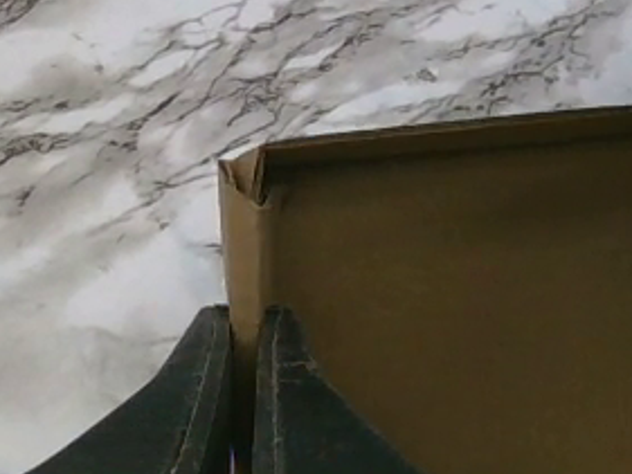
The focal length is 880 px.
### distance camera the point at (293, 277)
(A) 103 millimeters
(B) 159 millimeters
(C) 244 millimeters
B

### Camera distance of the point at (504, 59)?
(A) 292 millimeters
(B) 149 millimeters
A

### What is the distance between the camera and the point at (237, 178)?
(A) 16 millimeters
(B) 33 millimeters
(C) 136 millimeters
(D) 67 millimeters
C

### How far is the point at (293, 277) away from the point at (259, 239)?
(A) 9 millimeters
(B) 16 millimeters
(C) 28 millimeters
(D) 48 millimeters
C

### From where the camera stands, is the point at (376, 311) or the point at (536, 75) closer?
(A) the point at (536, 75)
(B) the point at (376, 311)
B

